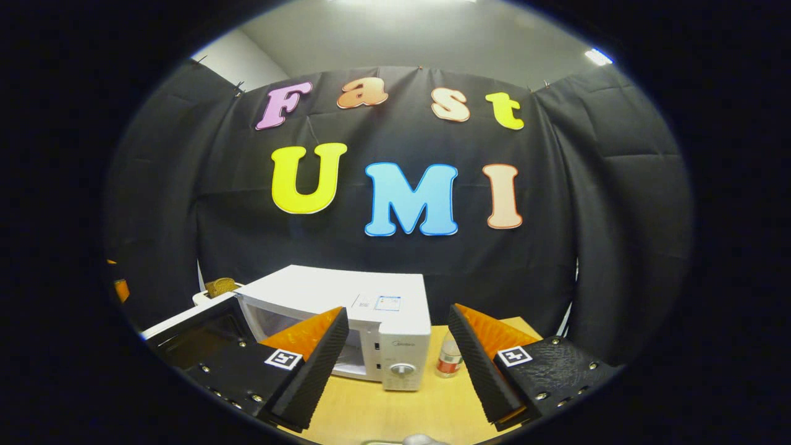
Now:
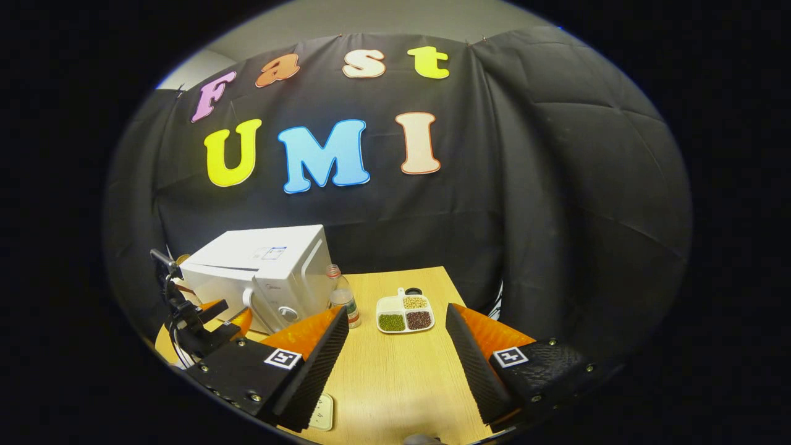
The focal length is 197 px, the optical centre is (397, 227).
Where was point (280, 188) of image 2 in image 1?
[361, 228]
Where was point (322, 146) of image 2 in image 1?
[413, 189]
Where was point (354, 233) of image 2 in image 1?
[437, 285]
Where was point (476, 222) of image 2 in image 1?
[546, 275]
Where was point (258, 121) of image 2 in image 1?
[343, 147]
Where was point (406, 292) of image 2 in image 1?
hidden
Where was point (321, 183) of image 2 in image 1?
[408, 229]
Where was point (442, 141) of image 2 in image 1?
[523, 196]
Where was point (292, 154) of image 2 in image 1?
[380, 192]
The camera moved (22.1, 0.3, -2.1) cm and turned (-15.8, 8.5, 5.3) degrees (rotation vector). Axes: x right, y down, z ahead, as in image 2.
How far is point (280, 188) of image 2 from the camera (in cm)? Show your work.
Same point in image 1: (361, 228)
Lens distortion: too large to triangulate
Depth by eye ~ 66.7 cm
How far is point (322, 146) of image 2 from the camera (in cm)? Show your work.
Same point in image 1: (413, 189)
Lens distortion: too large to triangulate
Depth by eye ~ 65.5 cm
